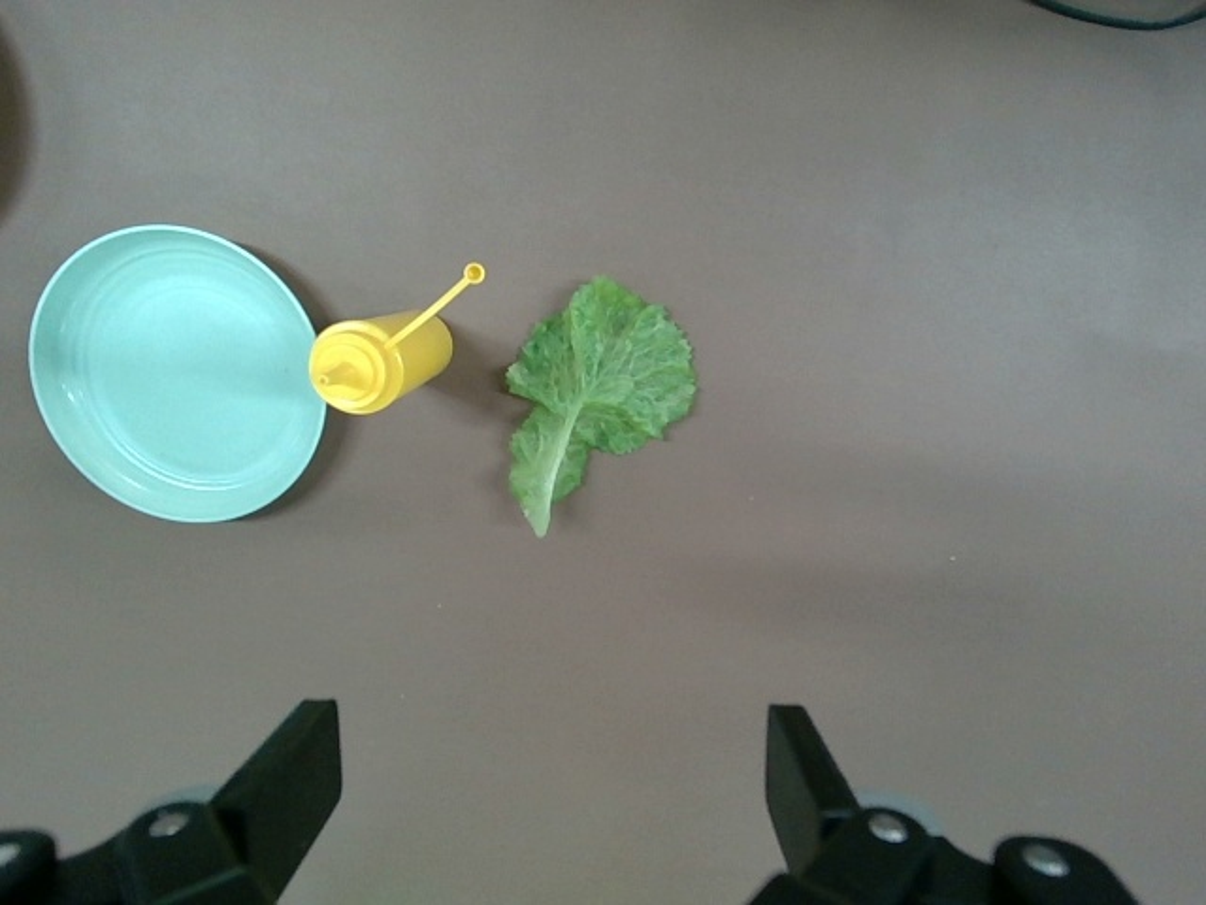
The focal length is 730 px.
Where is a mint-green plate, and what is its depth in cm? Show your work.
Location: (170, 344)
Opposite edges: (178, 227), (178, 519)
Size in pixels = 519 - 227 = 292 px
Physical size ≈ 19.8 cm
Depth = focal length * physical size / size in pixels = 730 * 19.8 / 292 = 49.5 cm
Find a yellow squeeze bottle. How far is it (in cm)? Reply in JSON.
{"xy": [366, 362], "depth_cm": 35.3}
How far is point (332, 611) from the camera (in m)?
0.548
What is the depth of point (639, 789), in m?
0.580
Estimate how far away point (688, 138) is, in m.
0.469
